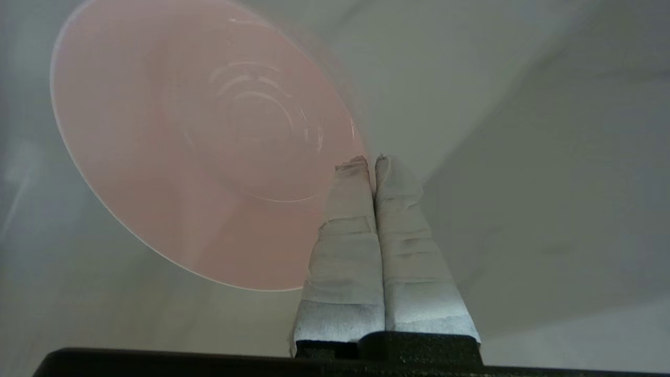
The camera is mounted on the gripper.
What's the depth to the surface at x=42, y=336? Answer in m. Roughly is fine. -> I'd estimate 0.35 m.
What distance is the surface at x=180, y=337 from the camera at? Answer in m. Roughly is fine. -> Maybe 0.44 m.
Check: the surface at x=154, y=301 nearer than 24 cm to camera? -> no
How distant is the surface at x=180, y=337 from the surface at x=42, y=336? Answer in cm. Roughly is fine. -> Looks like 14 cm.
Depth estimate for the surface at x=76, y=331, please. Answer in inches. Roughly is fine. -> The depth is 14 in.
